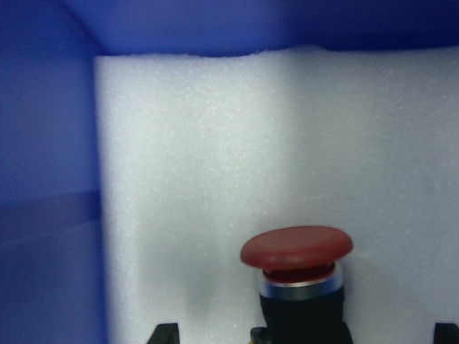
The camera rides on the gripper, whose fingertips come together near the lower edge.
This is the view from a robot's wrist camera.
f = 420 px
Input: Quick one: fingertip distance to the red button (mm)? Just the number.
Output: 46
